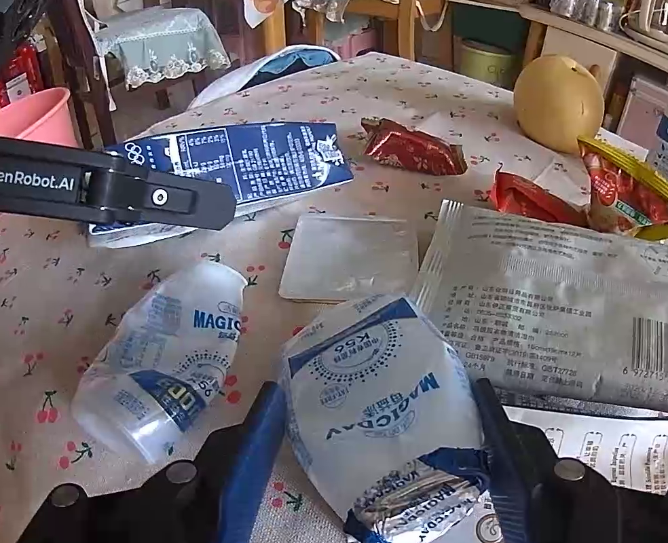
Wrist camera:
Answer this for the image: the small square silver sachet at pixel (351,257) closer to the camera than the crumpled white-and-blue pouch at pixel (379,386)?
no
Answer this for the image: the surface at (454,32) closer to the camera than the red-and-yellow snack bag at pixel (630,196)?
no
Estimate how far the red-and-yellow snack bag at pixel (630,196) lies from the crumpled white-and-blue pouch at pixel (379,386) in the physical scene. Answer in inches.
6.7 in
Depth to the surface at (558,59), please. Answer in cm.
27.2 cm
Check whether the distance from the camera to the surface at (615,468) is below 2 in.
no
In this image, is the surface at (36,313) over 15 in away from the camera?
no
